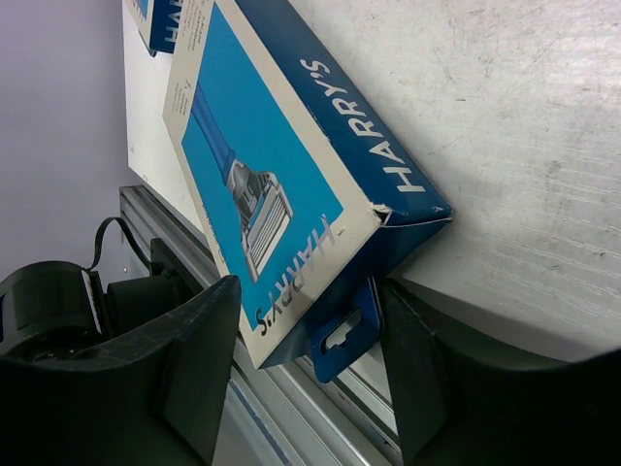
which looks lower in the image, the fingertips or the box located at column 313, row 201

In the image, the fingertips appear lower than the box located at column 313, row 201.

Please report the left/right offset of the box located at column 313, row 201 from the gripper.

It's 0.005 m to the right.

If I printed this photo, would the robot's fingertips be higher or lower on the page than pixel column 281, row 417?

The robot's fingertips are higher in the photo.

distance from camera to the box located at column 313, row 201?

0.135 m, roughly.

